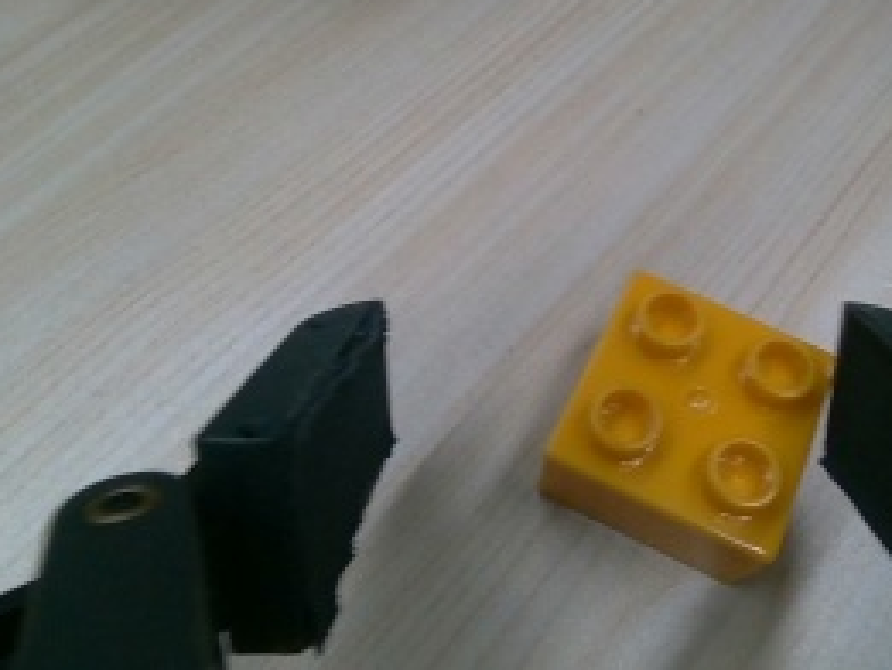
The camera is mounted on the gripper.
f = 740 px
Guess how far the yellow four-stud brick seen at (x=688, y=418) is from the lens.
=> About 10.2 centimeters.
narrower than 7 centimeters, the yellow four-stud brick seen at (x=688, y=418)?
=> Yes
